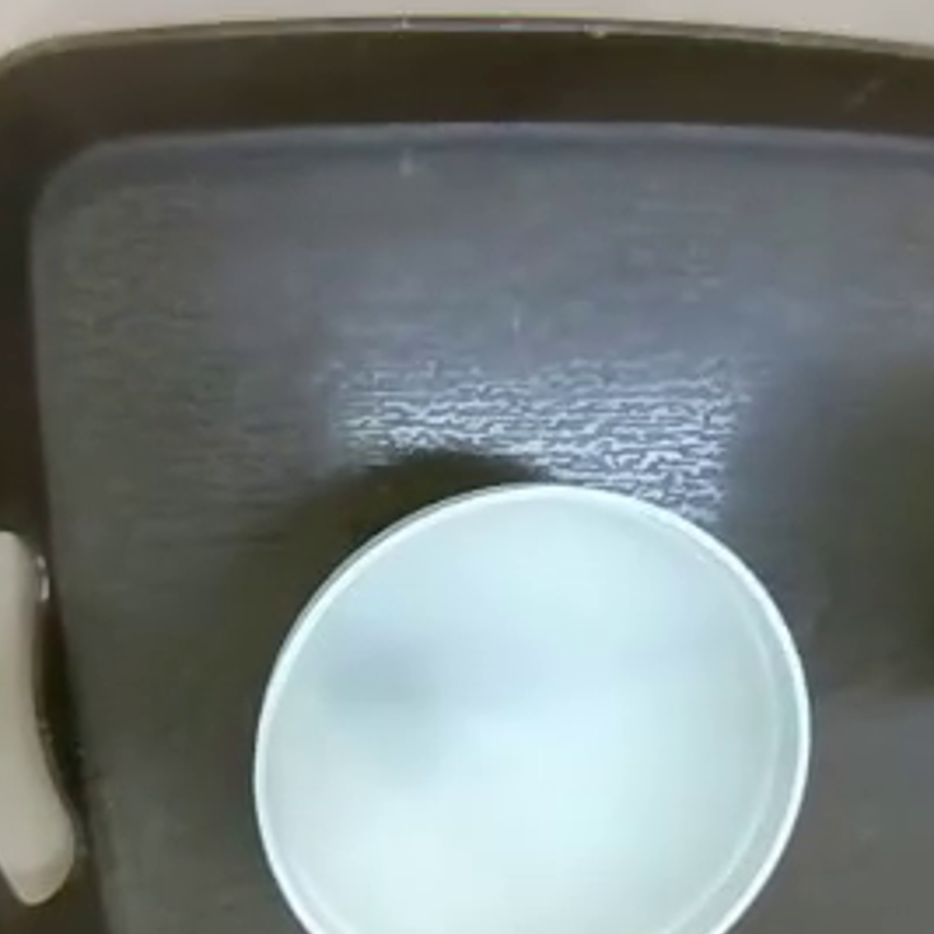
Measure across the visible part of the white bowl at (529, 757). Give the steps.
Physical size ≈ 11.6 cm
Opposite edges: (257, 755), (806, 755)
Apparent size = 806 - 257 = 549 px
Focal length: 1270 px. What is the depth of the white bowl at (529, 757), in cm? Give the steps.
Distance from the camera = focal length × physical size / apparent size = 1270 × 11.6 / 549 = 26.8 cm
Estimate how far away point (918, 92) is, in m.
0.280
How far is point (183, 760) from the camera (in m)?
0.292
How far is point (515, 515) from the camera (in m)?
0.264
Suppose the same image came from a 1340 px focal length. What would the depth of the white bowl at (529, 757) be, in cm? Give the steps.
Distance from the camera = focal length × physical size / apparent size = 1340 × 11.6 / 549 = 28.3 cm
